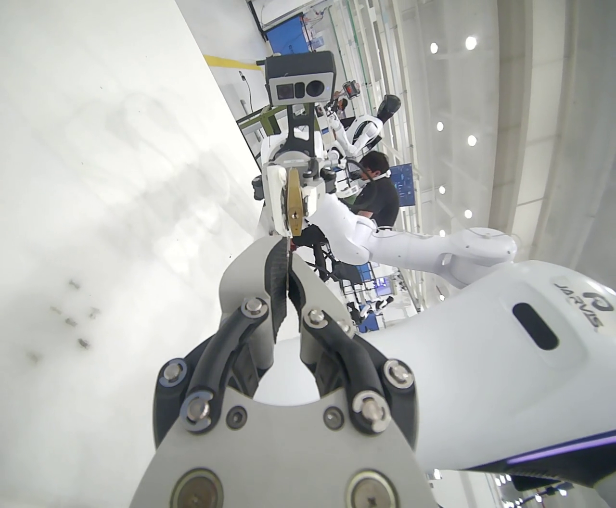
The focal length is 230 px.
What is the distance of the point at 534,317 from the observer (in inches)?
10.54

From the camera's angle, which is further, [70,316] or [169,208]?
[169,208]

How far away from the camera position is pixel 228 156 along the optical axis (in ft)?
1.66

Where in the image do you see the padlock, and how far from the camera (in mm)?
(294, 209), 180 mm

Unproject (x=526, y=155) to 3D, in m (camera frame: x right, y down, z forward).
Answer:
(3.286, -1.419, 2.970)

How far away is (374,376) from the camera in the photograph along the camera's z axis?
0.07 meters

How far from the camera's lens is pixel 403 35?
3.84 metres

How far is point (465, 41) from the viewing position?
313.0cm

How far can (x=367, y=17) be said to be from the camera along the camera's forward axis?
409.3 cm

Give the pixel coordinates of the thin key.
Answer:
[289, 247]

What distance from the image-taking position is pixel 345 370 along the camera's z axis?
0.233ft

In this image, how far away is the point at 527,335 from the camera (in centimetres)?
26.3

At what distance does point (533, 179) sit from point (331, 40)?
14.778ft

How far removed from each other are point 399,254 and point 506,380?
12.59 inches

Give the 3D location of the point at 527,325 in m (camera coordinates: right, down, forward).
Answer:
(0.296, 0.087, 0.268)

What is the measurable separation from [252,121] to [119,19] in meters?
1.50

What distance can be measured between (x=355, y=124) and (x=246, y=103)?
4.456 ft

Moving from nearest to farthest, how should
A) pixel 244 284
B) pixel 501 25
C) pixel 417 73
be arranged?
pixel 244 284
pixel 501 25
pixel 417 73

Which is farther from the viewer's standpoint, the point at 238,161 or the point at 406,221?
the point at 406,221
